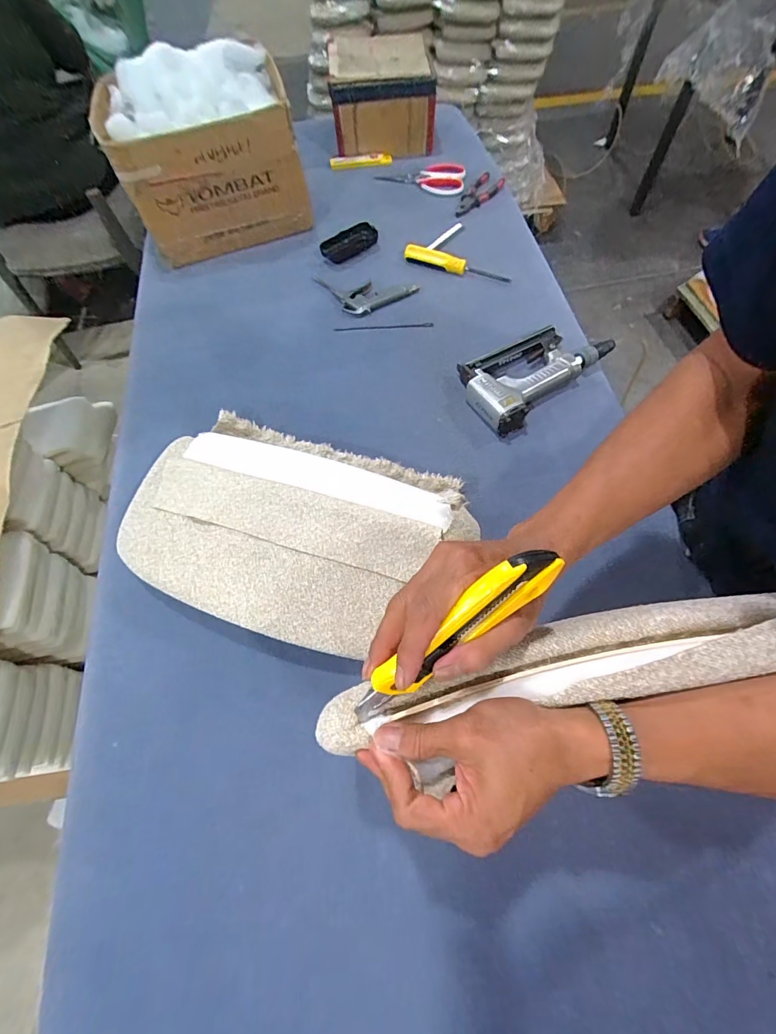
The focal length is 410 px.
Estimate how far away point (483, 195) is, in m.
0.815
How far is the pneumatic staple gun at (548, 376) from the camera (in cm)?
63.0
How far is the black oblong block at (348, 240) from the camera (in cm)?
77.8
